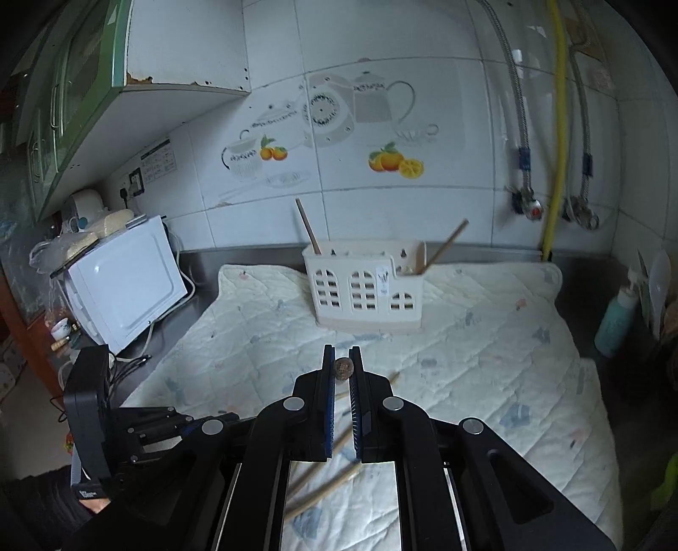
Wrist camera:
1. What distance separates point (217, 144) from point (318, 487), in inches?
26.1 inches.
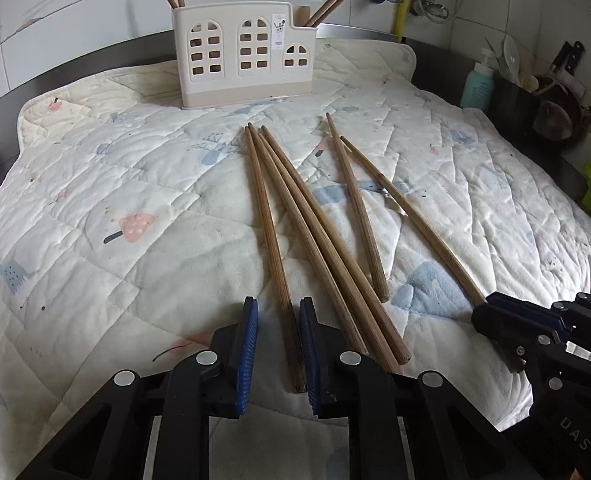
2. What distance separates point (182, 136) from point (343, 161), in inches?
6.5 inches.
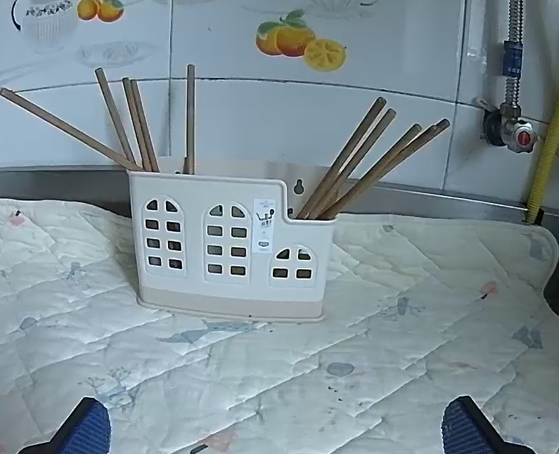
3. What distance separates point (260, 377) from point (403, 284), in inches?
9.0 inches.
